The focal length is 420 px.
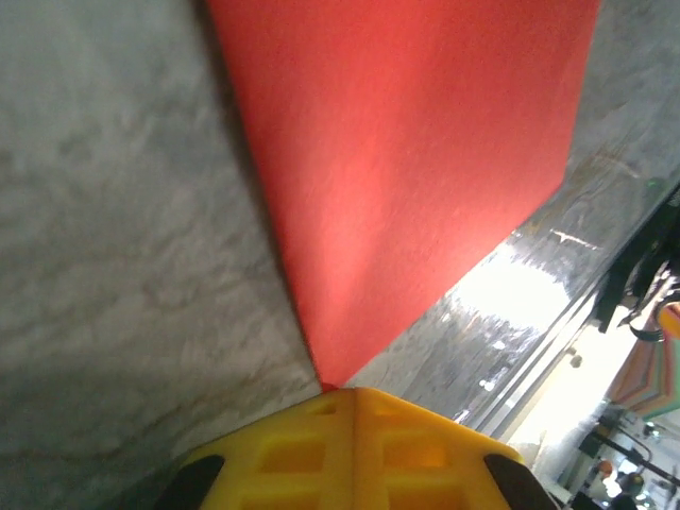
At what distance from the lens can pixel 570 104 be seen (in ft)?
0.360

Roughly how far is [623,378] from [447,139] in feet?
2.495

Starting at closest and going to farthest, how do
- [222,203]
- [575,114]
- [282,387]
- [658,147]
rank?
1. [222,203]
2. [282,387]
3. [575,114]
4. [658,147]

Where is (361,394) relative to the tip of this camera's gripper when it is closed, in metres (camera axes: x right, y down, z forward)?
(0.002, -0.007, -0.008)

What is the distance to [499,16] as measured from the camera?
0.242 ft

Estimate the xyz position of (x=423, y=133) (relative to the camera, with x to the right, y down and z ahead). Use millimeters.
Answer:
(14, -22, 74)

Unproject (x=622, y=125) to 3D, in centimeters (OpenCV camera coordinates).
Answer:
(10.0, -4.7, 14.9)

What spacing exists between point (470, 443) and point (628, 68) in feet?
0.427

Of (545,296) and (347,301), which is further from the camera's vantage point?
(545,296)

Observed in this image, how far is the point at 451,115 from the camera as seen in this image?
7.7 cm

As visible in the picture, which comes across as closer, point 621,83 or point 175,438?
point 175,438

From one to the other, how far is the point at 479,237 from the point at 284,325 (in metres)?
0.059

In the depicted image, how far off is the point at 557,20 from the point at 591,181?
8.1cm

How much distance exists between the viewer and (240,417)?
0.071 metres

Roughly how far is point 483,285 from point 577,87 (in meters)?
0.058

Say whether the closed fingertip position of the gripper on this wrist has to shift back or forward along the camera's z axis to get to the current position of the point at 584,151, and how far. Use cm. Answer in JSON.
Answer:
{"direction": "forward", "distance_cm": 4.1}

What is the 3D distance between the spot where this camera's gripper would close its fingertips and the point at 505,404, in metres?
0.141

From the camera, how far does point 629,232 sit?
24.0 cm

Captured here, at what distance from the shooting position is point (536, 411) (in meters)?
0.269

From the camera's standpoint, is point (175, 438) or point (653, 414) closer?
point (175, 438)

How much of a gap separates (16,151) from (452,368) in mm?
122

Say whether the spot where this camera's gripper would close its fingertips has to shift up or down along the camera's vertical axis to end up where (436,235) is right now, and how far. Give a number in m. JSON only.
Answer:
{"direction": "up", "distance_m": 0.039}

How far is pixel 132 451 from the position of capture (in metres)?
0.058

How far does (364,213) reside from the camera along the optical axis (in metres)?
0.070

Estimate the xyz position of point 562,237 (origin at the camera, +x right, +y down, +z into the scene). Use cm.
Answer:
(8.1, -0.7, 15.5)

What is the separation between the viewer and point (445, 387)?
0.133m

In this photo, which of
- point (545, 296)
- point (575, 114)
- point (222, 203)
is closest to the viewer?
point (222, 203)
